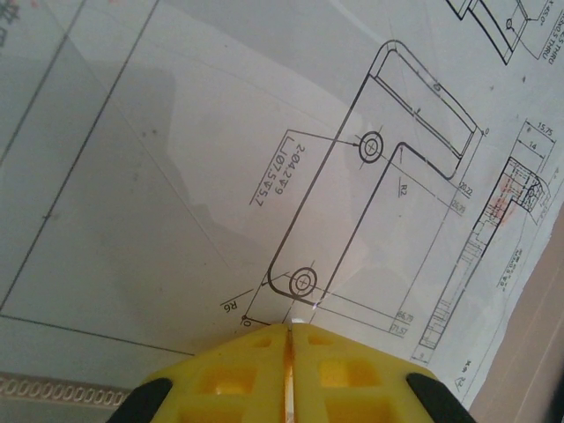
What's the depth to the point at x=92, y=246? Answer in a sentence.
In this image, the depth of the point at x=92, y=246 is roughly 6.9 cm.

How far is the point at x=359, y=174 from where the picture was taken? Answer in a sentence.
From the lens, the point at x=359, y=174 is about 9.4 cm away.

Judging by depth only, is the point at x=479, y=122 nearer to the viewer than the point at x=331, y=352?
no

What's the camera's distance to the point at x=307, y=287? Answer in a sentence.
In camera coordinates, the point at x=307, y=287 has a depth of 9.5 cm.

what is distance between the point at x=308, y=96 and the point at x=92, y=246
Reply in plain English.
Straight-line distance, the point at x=308, y=96 to the point at x=92, y=246: 5.8 cm.

What's the distance to the point at x=351, y=375 from the camera position? Answer in a sentence.
The camera is separated from the point at x=351, y=375 by 7.2 cm.

